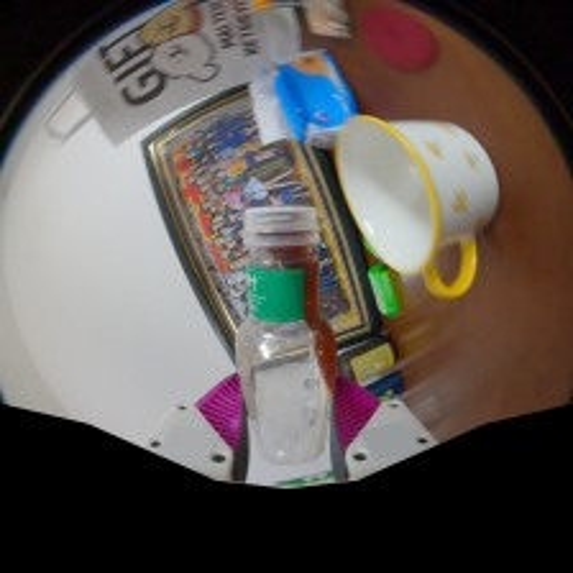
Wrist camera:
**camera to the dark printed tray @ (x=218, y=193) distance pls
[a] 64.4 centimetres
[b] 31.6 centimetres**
[b]

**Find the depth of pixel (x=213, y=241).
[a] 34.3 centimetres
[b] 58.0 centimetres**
[a]

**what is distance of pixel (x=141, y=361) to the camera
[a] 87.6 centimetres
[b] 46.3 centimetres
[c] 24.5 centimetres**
[b]

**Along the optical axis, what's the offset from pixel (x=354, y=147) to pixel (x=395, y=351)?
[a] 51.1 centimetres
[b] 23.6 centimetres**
[b]

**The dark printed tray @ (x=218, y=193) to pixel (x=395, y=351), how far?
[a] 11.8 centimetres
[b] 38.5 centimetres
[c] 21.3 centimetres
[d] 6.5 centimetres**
[b]

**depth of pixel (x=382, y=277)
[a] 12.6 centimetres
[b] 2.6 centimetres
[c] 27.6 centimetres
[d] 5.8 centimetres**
[c]

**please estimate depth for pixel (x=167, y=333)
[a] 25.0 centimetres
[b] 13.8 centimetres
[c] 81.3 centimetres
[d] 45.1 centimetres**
[d]

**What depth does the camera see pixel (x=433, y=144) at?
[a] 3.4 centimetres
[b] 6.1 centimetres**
[b]

